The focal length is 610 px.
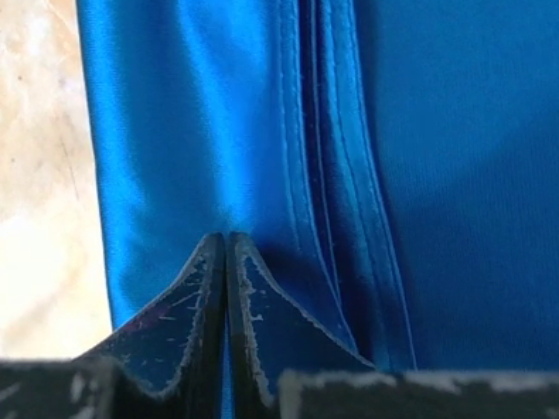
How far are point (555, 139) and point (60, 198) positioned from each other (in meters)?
0.146

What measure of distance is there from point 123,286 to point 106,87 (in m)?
0.054

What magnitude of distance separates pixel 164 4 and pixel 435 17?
67mm

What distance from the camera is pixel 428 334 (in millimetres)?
129

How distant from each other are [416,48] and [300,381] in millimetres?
97

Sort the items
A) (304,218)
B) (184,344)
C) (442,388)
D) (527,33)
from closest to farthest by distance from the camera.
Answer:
(442,388), (184,344), (527,33), (304,218)

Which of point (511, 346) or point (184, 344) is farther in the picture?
point (511, 346)

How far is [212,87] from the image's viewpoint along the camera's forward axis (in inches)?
5.72

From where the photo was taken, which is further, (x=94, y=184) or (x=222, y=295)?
(x=94, y=184)

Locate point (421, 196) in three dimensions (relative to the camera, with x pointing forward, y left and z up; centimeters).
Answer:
(12.4, -2.8, 0.3)

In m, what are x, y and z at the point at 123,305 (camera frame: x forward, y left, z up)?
(0.168, 0.043, -0.026)

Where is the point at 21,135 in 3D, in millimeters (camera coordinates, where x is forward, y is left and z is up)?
(200, 87, 25)

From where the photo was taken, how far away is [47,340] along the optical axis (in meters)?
0.209

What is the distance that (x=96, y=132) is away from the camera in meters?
0.159

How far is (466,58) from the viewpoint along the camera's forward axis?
0.114 m

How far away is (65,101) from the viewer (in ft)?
0.607

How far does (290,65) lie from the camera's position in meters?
0.132

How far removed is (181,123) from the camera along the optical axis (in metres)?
0.150

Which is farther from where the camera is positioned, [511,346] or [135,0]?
[135,0]

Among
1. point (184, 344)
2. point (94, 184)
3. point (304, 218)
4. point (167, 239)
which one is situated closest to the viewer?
point (184, 344)

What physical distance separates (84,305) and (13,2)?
0.334 feet

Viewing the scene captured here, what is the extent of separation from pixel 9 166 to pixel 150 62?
0.088 m

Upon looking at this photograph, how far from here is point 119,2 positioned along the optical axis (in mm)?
147
